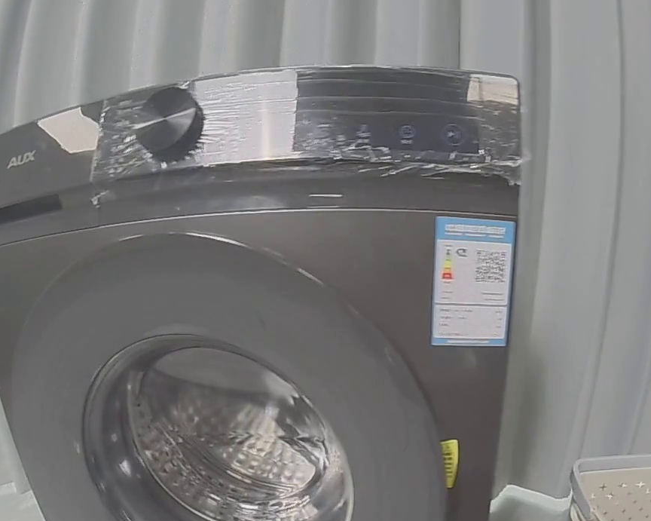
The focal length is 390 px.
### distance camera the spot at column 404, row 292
327 mm

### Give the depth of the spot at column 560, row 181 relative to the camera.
847 mm

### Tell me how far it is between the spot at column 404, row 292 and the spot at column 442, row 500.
189 mm

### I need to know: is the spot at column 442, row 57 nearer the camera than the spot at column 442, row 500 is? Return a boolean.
false

